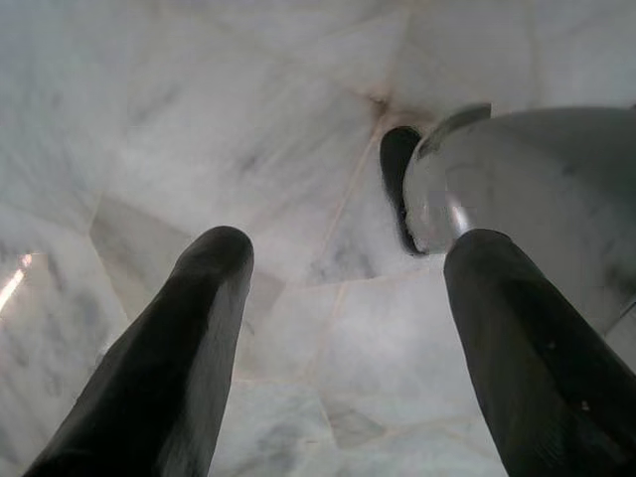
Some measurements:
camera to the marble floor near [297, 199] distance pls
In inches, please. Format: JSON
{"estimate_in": 23.6}

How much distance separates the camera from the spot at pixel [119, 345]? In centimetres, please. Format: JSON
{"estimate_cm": 6.7}

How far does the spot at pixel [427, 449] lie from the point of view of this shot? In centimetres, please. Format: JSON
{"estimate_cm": 68.3}

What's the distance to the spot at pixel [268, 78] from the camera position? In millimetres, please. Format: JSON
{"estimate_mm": 562}

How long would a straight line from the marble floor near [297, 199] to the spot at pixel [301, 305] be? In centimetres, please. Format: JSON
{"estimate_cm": 17.2}

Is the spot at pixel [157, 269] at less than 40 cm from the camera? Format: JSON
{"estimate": false}

